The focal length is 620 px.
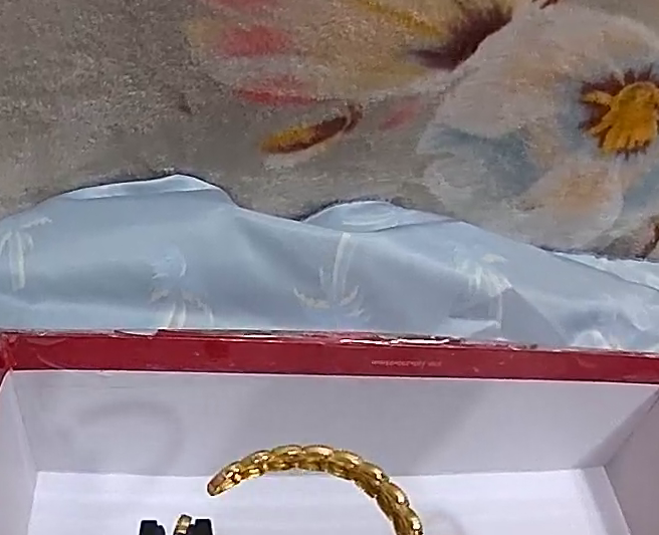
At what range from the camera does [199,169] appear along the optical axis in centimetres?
35.3

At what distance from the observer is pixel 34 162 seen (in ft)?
1.07

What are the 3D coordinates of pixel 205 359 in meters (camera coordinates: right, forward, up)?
(-0.047, 0.229, -0.035)

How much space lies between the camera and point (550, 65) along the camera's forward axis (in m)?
0.32

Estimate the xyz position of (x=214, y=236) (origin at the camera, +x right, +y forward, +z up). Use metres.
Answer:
(-0.059, 0.319, 0.017)

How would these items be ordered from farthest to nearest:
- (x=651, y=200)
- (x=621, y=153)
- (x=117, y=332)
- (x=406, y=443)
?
(x=651, y=200)
(x=621, y=153)
(x=406, y=443)
(x=117, y=332)

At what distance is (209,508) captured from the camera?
0.26 m

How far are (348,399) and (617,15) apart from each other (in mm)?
257

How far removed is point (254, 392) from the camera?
24.2 cm

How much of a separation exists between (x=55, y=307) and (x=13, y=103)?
11.5cm

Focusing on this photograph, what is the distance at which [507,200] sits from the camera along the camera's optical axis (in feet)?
1.30

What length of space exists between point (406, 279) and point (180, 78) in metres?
0.16

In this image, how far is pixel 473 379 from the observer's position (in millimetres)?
260

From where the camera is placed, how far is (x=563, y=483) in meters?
0.32

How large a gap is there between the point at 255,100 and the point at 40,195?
0.14 meters

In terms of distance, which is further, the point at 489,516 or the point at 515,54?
the point at 515,54

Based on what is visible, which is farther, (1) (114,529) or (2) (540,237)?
(2) (540,237)

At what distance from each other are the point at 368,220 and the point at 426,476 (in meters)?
0.15

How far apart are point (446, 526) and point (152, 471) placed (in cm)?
14.5

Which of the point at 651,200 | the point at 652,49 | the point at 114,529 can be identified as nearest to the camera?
the point at 114,529

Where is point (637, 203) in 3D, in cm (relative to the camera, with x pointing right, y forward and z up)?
(22.7, 41.2, 5.4)

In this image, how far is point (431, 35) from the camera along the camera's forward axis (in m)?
0.30

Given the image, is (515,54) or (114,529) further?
(515,54)
